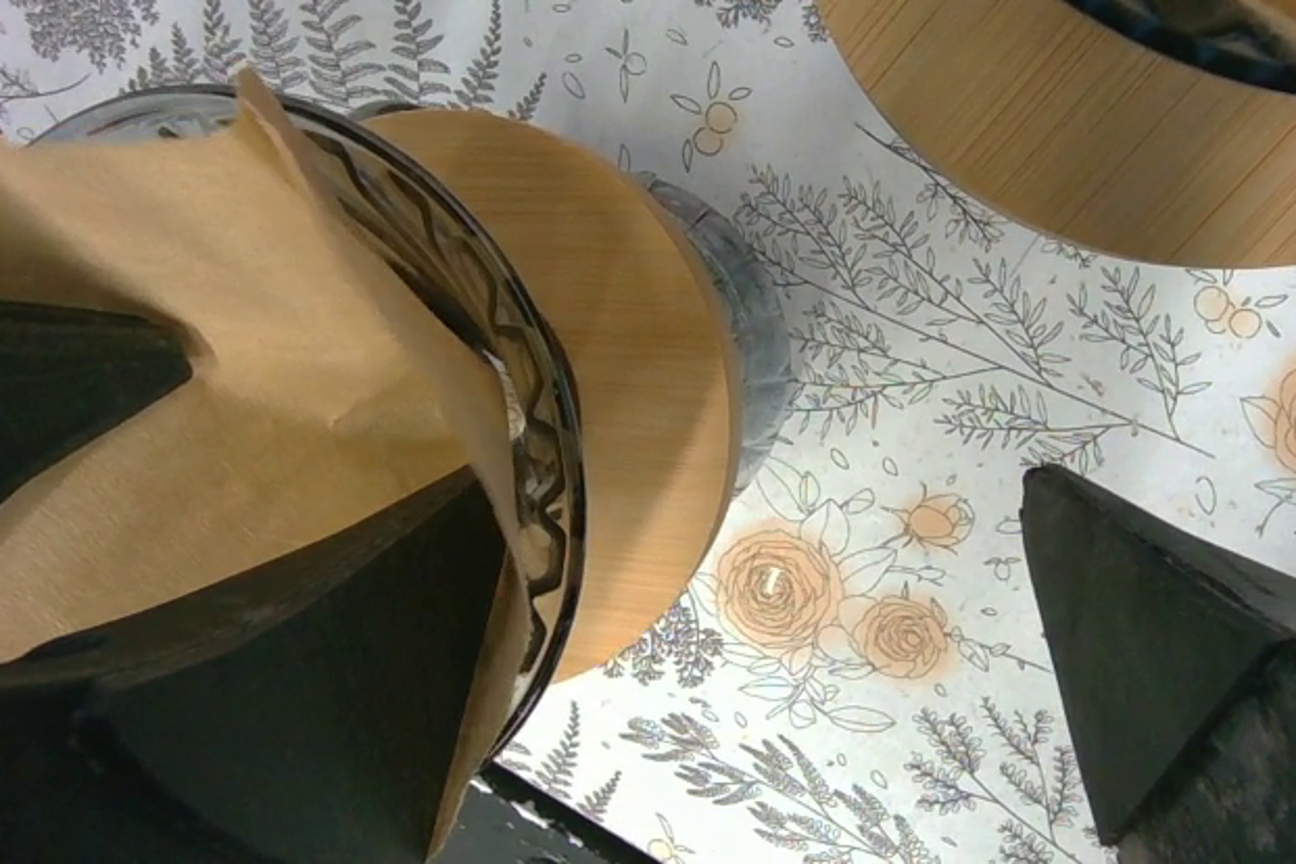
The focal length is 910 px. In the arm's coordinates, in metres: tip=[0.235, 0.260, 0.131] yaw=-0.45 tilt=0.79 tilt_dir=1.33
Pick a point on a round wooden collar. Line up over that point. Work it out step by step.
Round wooden collar: pixel (614, 278)
Spot straight below the gripper: (855, 391)
Offset right in the picture ≈ -0.032 m
Offset up in the picture ≈ 0.034 m
Picture right, in the arm's axes = (cos(yaw), sin(yaw)) = (cos(-0.45), sin(-0.45)) = (0.900, -0.435)
Picture up, in the arm's axes = (-sin(yaw), cos(yaw)) = (0.435, 0.900)
Move = offset right * picture right + offset up * picture up = -0.032 * (0.900, -0.435) + 0.034 * (0.435, 0.900) = (-0.014, 0.045) m
New position = tip + move = (0.235, 0.260) + (-0.014, 0.045) = (0.221, 0.305) m
Length of the move = sqrt((-0.014)^2 + 0.045^2) = 0.047 m
Already lined up (within 0.02 m)? 0.047 >= 0.02, so no
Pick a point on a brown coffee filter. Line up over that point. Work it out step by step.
Brown coffee filter: pixel (339, 405)
Spot straight below the gripper: (855, 391)
Offset right in the picture ≈ -0.073 m
Offset up in the picture ≈ 0.013 m
Picture right, in the arm's axes = (cos(yaw), sin(yaw)) = (cos(-0.45), sin(-0.45)) = (0.900, -0.435)
Picture up, in the arm's axes = (-sin(yaw), cos(yaw)) = (0.435, 0.900)
Move = offset right * picture right + offset up * picture up = -0.073 * (0.900, -0.435) + 0.013 * (0.435, 0.900) = (-0.060, 0.043) m
New position = tip + move = (0.235, 0.260) + (-0.060, 0.043) = (0.175, 0.303) m
Length of the move = sqrt((-0.060)^2 + 0.043^2) = 0.074 m
Already lined up (within 0.02 m)? 0.074 >= 0.02, so no
